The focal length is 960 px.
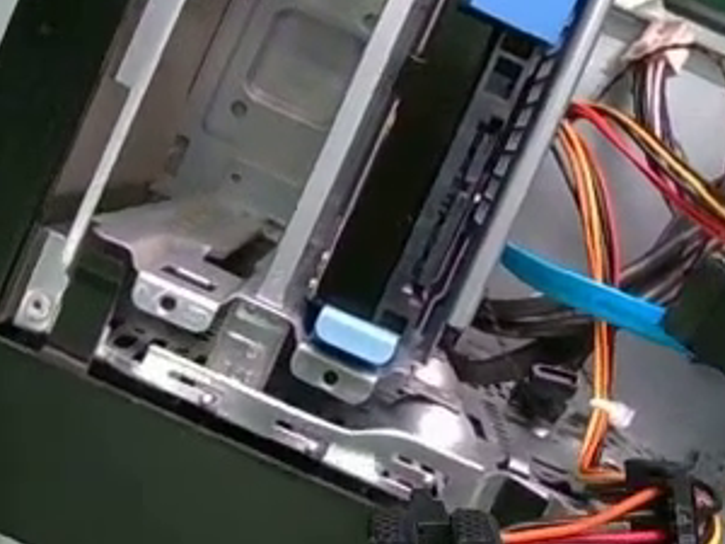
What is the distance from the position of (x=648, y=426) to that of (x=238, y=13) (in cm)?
21.1

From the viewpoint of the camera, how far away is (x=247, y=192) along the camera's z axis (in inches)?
13.51

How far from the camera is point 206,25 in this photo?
0.31m

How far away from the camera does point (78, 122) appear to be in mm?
176

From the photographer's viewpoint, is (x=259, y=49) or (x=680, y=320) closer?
(x=680, y=320)

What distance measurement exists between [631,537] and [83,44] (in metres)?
0.13

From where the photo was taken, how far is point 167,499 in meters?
0.18

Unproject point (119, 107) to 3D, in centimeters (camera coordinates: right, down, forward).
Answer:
(-4.7, -3.2, 18.2)

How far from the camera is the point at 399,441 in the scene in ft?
0.61

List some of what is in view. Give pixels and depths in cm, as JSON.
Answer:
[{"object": "black power connector", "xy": [682, 521], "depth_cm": 17.4}, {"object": "disk", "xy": [445, 175], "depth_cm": 19.3}]

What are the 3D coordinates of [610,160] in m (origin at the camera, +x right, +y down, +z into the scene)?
(0.087, -0.039, 0.333)

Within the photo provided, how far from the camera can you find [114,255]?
190mm

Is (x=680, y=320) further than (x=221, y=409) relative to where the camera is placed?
No

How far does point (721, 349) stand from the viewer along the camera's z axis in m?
0.14

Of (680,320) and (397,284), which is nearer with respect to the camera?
(680,320)

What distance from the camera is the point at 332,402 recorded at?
0.20 meters

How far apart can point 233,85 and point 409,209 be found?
164 millimetres

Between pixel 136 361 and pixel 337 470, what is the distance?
1.72 inches
